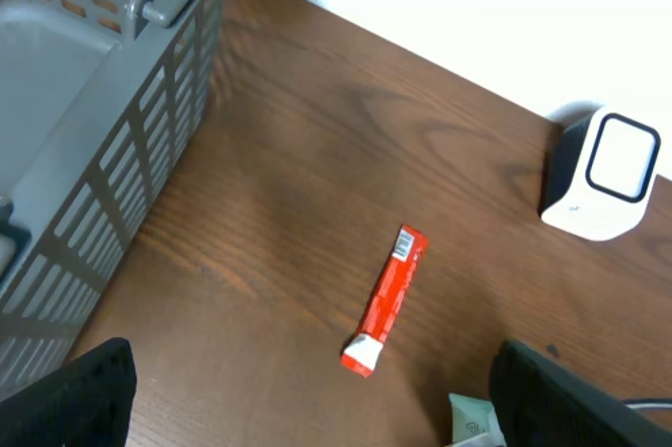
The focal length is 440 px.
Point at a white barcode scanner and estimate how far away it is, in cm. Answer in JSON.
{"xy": [606, 155], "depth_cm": 45.6}
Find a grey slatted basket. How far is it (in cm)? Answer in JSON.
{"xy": [42, 58], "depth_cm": 42.3}
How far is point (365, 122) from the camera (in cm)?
49.9
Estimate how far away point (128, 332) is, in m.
0.38
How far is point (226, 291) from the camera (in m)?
0.41
